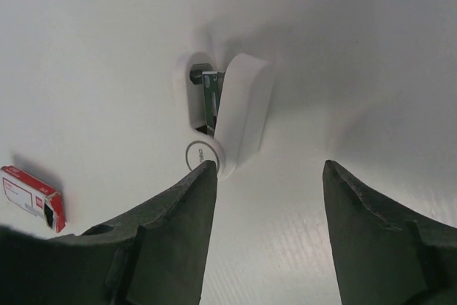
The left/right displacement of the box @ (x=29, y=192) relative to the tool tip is 21.2 centimetres to the left.
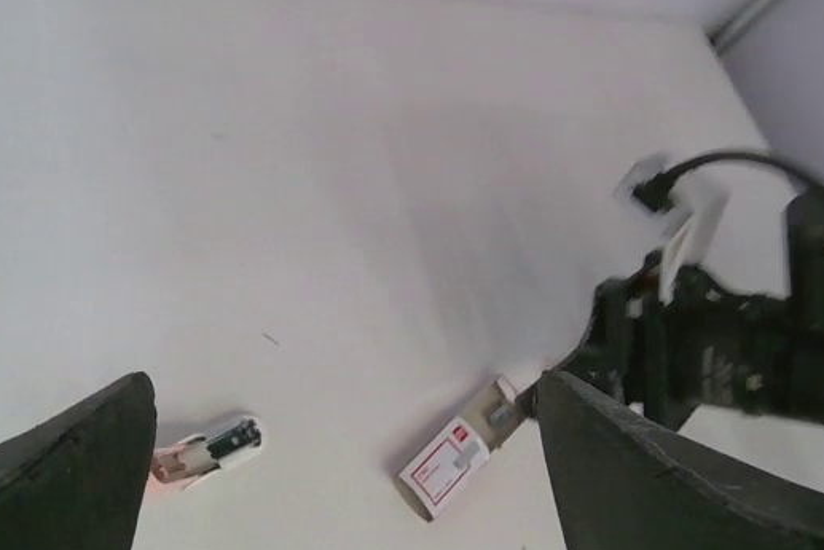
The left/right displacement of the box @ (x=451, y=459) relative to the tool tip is 6.8 centimetres to the right.
